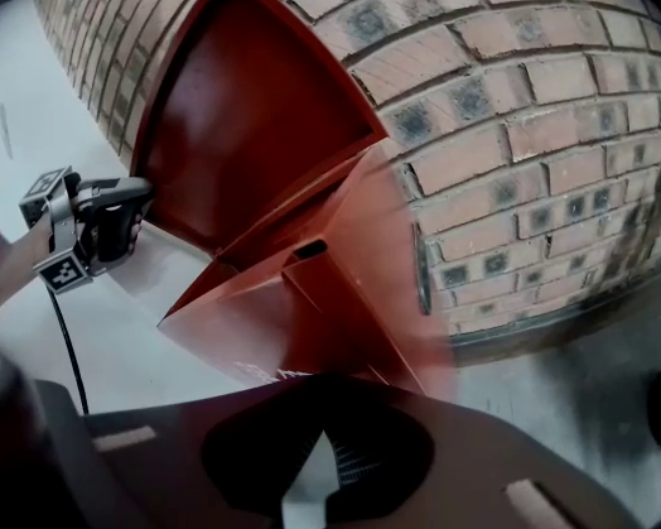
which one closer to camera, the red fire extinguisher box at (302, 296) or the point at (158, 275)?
red fire extinguisher box at (302, 296)

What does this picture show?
A hand holding a gripper-like device with black-and-white markers reaches toward an open red box that stands against a brick wall.

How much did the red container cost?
The photo doesn't show its price, so I can't tell.

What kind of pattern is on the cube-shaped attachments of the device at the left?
Black-and-white square marker patterns

